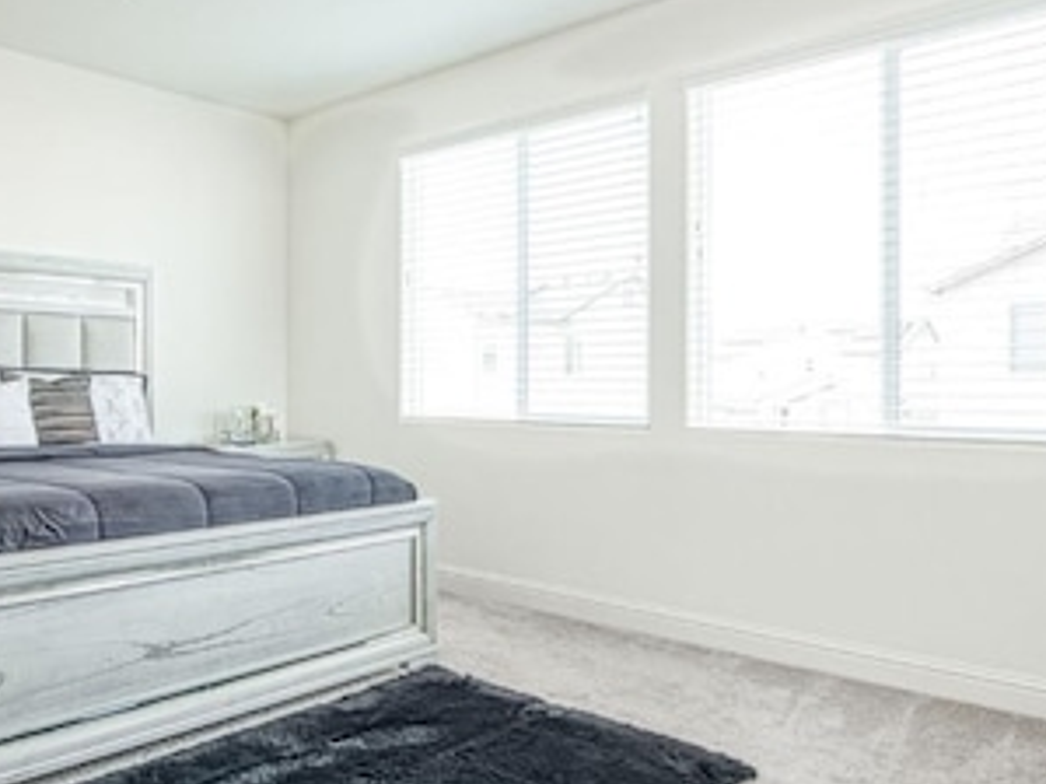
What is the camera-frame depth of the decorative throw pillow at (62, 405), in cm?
416.0
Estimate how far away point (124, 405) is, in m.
4.438
